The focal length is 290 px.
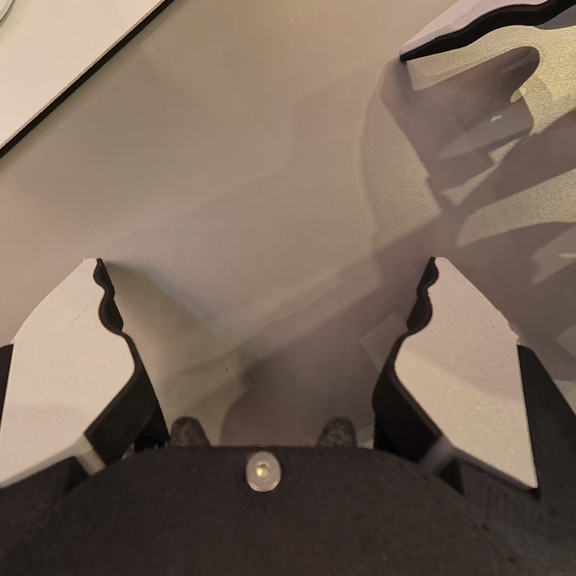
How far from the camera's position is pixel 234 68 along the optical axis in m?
0.136

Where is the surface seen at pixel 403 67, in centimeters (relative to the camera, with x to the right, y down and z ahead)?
(5.6, -10.9, 14.0)

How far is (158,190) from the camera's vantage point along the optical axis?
0.134m

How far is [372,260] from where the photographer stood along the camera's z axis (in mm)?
141

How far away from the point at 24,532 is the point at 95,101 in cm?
16.4

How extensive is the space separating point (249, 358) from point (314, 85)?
5.40 inches

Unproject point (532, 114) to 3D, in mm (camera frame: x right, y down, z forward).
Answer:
(117, -85, 145)

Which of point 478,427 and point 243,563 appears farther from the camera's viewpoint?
point 478,427

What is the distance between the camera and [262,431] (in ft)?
0.455

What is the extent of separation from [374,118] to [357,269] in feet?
0.247

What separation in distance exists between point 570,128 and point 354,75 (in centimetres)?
10.6

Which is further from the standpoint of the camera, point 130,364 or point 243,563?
point 130,364

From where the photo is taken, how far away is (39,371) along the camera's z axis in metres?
0.067

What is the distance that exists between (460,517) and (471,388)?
3.0 centimetres

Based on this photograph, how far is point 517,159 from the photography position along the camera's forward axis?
14.5cm

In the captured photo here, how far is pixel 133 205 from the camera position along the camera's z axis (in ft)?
0.436

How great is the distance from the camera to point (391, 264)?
141 millimetres

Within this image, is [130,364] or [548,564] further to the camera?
[130,364]

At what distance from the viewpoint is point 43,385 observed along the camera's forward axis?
0.210 feet

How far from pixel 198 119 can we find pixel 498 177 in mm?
148

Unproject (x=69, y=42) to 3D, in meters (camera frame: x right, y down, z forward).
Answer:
(-0.108, -0.122, 0.126)
